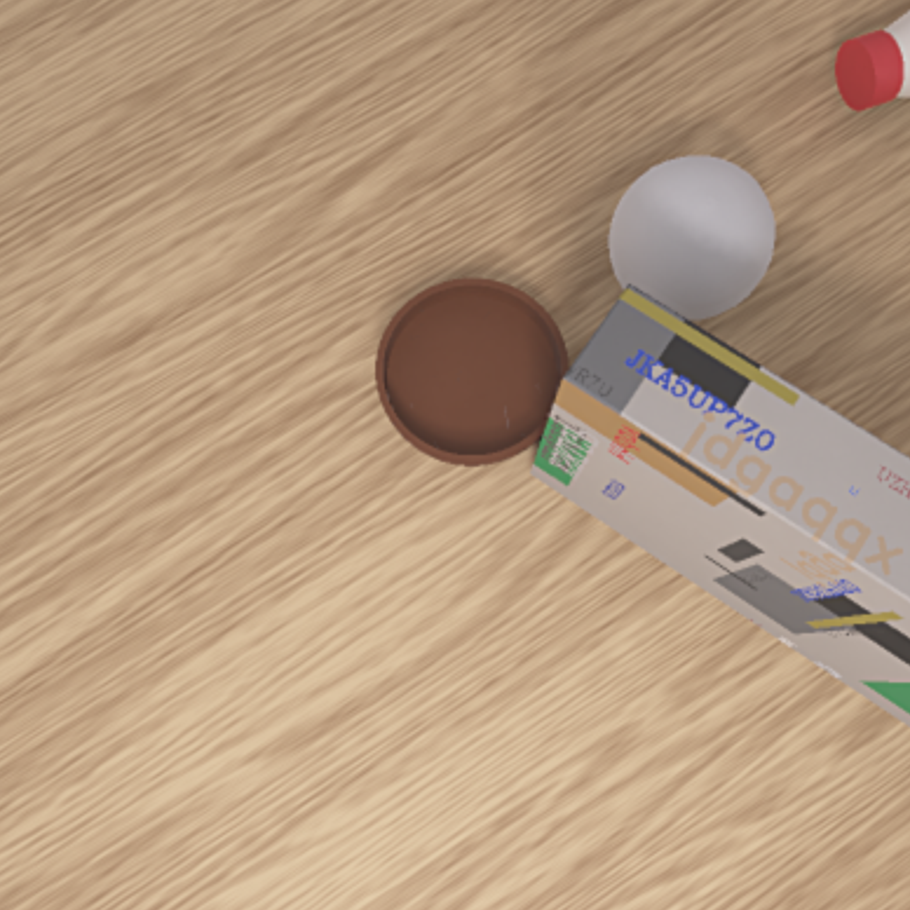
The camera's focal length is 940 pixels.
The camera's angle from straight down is 13 degrees.
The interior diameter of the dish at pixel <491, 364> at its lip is 74 mm.
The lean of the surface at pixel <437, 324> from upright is 90 degrees.
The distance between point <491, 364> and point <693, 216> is 102 mm.
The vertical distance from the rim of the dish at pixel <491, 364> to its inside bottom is 10 mm.
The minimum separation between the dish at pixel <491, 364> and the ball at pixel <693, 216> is 31 mm.
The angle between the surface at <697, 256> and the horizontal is 38 degrees.
